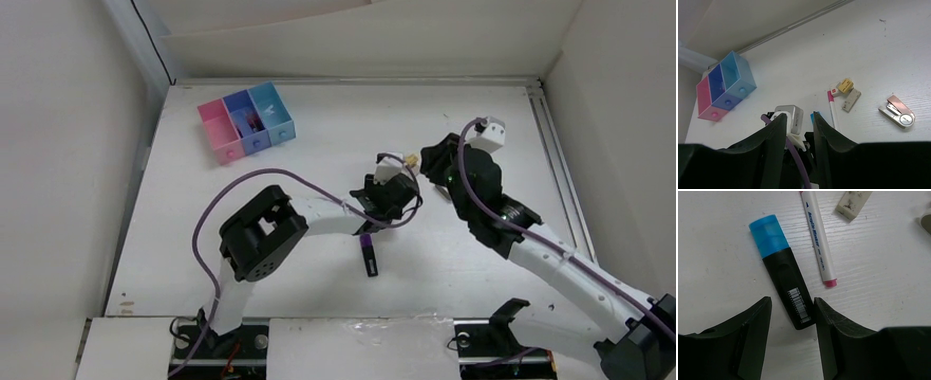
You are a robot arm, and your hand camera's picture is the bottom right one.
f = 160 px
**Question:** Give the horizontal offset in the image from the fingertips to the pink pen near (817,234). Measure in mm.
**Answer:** About 23 millimetres to the right.

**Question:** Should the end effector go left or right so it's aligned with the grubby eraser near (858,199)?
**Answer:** Right, no doubt.

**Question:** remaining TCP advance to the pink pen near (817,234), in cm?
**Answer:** 4.6 centimetres from the fingertips.

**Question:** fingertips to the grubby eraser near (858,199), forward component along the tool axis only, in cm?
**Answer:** Roughly 6.9 centimetres ahead of the tips.

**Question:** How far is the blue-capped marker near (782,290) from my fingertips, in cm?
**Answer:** 1.3 centimetres from the fingertips.

